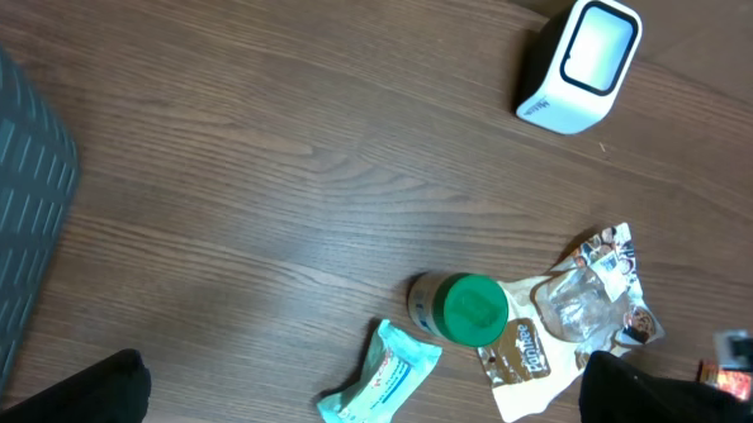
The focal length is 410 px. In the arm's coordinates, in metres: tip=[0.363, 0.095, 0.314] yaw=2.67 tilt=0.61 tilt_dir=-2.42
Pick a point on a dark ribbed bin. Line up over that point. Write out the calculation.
Dark ribbed bin: at (10, 171)
Spot straight below the gripper: (264, 295)
Offset right in the picture ≈ -0.164 m
Offset up in the picture ≈ 0.082 m
Picture right, in the arm's axes = (cos(yaw), sin(yaw)) = (cos(2.67), sin(2.67)) = (-0.891, 0.454)
Picture up, in the arm's axes = (-sin(yaw), cos(yaw)) = (-0.454, -0.891)
Move = offset right · picture right + offset up · picture up = -0.164 · (-0.891, 0.454) + 0.082 · (-0.454, -0.891) = (0.109, -0.148) m
Goal = tip + move = (0.363, 0.095) + (0.109, -0.148) = (0.472, -0.053) m
Distance to move = √(0.109² + (-0.148)²) = 0.184 m
Lined up to begin with (within 0.02 m)? 0.184 ≥ 0.02, so no
